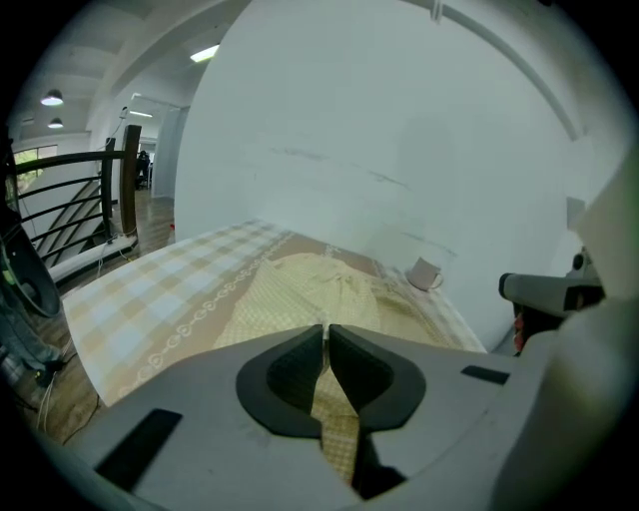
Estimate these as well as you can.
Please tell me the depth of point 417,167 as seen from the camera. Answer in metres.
Approx. 0.422 metres.

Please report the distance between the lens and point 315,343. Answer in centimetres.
Approx. 9.5 centimetres.

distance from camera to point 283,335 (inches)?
Approx. 3.6 inches.

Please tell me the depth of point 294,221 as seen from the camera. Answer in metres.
Approx. 0.556 metres.

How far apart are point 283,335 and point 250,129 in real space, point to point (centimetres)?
Approx. 70.2 centimetres.

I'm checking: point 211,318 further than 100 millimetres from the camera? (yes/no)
Yes.

